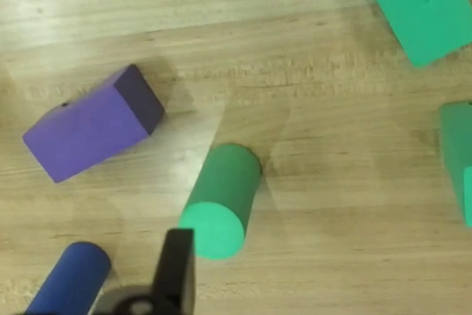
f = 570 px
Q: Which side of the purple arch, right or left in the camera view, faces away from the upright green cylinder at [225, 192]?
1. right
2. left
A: 2
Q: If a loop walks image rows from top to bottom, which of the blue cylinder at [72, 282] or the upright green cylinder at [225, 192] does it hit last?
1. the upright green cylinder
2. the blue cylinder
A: 2
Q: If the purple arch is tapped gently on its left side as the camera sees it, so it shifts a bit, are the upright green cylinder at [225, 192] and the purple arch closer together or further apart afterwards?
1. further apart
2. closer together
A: 2
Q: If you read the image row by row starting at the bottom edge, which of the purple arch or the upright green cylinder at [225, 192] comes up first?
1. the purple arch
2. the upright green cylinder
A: 2
